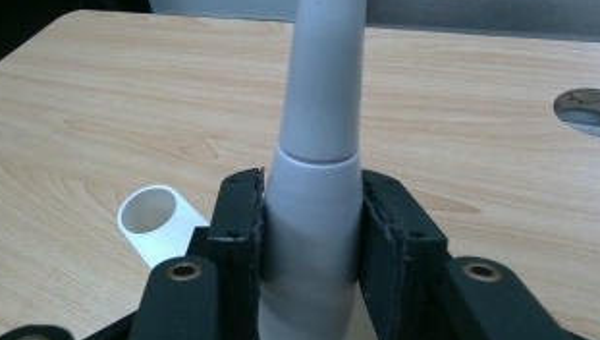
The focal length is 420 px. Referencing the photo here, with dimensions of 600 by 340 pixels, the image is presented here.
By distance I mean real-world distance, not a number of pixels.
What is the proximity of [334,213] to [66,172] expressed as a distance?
280mm

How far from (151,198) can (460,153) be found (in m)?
0.20

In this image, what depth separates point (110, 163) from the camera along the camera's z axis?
302mm

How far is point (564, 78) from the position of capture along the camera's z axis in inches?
12.27

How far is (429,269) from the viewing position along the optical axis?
74mm

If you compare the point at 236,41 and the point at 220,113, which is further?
the point at 236,41

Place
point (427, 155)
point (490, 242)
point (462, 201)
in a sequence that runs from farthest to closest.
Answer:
1. point (427, 155)
2. point (462, 201)
3. point (490, 242)

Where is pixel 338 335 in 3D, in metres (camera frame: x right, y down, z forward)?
(0.009, 0.039, 0.100)

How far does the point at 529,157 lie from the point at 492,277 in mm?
224

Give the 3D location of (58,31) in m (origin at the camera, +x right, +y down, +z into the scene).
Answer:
(-0.278, -0.159, 0.465)

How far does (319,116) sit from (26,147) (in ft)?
1.10

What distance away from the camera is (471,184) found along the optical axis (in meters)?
0.26

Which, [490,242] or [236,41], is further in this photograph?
[236,41]

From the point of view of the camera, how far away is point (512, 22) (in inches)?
56.05

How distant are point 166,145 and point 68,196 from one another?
7.7 cm

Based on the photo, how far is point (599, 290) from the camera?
204mm

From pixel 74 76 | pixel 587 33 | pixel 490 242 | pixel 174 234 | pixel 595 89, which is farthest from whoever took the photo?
pixel 587 33

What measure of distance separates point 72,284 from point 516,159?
0.28 m

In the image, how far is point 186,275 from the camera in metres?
0.07

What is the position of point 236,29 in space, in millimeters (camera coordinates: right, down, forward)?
(-64, -140, 418)

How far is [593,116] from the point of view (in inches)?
11.49

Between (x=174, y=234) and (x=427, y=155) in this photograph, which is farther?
(x=427, y=155)

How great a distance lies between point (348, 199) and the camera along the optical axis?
0.284ft
